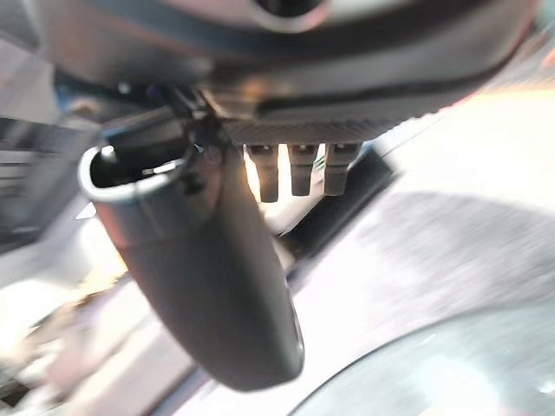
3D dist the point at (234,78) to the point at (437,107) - 47 mm
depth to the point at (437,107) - 61 mm
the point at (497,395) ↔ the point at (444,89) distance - 178 mm
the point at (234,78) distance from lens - 48 mm
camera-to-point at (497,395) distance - 143 mm
